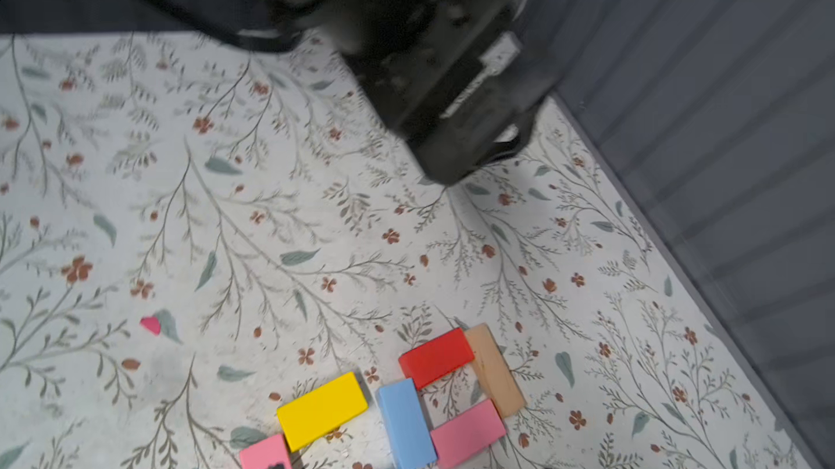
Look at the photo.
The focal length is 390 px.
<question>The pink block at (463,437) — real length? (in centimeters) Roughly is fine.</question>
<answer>Estimated 6cm.</answer>
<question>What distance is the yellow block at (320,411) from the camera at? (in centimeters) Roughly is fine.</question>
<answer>It's 29cm away.</answer>
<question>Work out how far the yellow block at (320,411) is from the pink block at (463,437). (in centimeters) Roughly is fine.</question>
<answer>About 11cm, straight-line.</answer>
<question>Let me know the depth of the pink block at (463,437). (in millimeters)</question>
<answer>The camera is 308mm from the pink block at (463,437).</answer>
